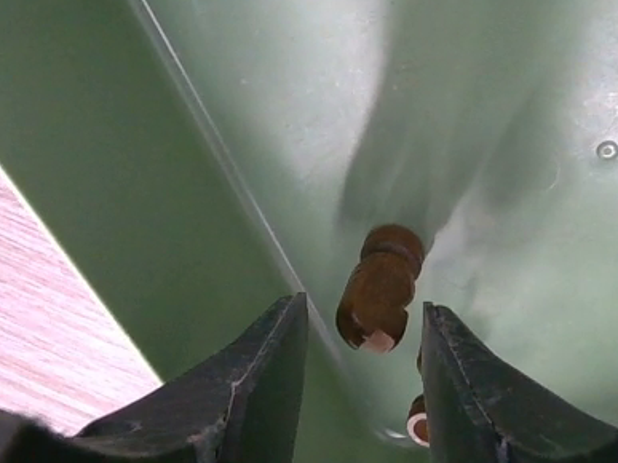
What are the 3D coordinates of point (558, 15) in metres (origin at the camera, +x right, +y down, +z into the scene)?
(0.052, -0.046, 0.127)

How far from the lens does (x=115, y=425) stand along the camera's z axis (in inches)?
3.03

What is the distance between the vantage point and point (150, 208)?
0.14 metres

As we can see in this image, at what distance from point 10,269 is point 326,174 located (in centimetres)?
12.9

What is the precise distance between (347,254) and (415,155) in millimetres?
37

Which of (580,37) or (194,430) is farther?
(580,37)

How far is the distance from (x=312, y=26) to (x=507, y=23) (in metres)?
0.04

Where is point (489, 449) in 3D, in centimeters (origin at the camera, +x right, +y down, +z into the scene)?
(1.9, 2.2, 6.3)

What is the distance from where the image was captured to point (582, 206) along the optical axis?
5.81 inches

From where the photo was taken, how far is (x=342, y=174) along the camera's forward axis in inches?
6.46

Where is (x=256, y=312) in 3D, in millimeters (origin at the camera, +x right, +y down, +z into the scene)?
(-14, 22, 171)

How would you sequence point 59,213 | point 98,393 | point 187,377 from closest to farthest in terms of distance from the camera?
point 187,377, point 59,213, point 98,393

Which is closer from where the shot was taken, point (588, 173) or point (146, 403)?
point (146, 403)

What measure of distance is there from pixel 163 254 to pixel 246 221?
3.5 centimetres

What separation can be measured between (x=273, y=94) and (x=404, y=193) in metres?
0.04

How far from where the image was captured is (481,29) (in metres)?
0.13

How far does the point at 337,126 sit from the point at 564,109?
0.179ft

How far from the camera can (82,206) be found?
0.424 ft

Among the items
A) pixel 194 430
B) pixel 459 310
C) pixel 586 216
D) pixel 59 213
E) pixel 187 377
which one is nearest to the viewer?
pixel 194 430

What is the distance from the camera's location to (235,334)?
0.16 metres

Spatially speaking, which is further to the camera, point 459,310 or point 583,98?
point 459,310

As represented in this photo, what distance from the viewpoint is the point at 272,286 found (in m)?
0.18

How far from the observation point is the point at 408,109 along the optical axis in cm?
14.9
